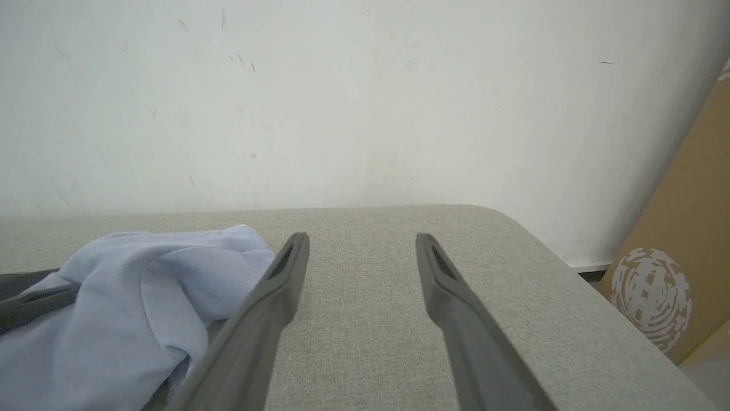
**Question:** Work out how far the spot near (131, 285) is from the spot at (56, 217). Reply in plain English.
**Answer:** Around 0.624 meters, point to point.

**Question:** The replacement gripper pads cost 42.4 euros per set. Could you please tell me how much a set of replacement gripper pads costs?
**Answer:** A set of replacement gripper pads costs 42.4 euros.

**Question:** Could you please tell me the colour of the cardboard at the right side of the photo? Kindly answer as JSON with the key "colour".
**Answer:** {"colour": "brown"}

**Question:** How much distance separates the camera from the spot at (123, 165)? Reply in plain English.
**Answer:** I'd say 0.511 meters.

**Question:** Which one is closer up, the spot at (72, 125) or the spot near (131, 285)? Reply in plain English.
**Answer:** The spot near (131, 285) is nearer.

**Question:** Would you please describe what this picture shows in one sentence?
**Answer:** Two gripper fingers reach over a greyish-beige surface with a crumpled pale blue cloth and something dark on the left, a white wall behind, and brown cardboard with a round white printed design on the right.

